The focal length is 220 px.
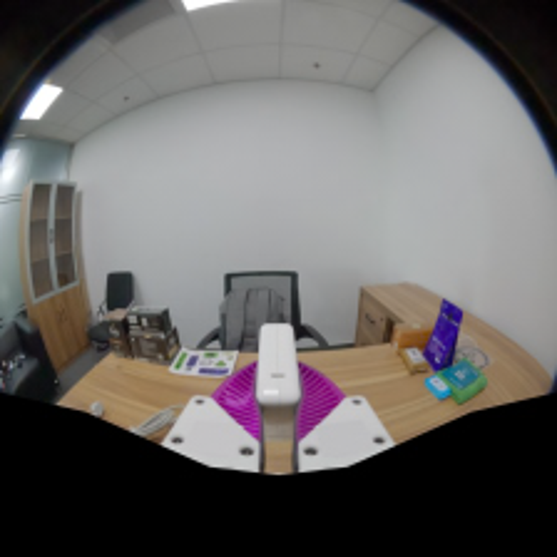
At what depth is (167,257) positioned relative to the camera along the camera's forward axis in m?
1.658

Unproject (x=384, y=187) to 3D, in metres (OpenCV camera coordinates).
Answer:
(0.907, -0.775, 1.603)

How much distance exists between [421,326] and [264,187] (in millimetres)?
1430

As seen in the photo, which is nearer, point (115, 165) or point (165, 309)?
point (165, 309)

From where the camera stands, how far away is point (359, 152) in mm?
1534

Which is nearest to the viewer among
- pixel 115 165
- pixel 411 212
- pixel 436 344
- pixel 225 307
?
pixel 436 344

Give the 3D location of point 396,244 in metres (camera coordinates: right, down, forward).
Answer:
(0.969, -0.270, 1.595)

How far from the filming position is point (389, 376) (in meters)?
0.491

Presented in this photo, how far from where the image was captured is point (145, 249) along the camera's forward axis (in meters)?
1.638

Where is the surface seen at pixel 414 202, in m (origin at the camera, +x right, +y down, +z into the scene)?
(0.989, -0.550, 1.298)

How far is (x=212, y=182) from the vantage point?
1.554m

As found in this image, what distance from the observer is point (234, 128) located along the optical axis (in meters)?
1.457

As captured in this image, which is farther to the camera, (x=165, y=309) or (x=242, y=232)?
(x=242, y=232)

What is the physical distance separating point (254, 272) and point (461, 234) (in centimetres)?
122.7

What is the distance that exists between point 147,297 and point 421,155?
8.193ft

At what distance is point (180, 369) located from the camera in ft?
1.796

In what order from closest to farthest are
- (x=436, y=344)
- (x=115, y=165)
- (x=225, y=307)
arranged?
(x=436, y=344) < (x=225, y=307) < (x=115, y=165)

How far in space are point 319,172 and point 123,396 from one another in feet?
5.898

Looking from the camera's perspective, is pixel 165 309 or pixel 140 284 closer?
pixel 165 309

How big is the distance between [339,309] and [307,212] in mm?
849

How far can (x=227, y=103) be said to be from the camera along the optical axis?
4.567 feet

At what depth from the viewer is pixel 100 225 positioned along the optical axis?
5.130 feet

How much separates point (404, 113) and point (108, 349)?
364.4cm
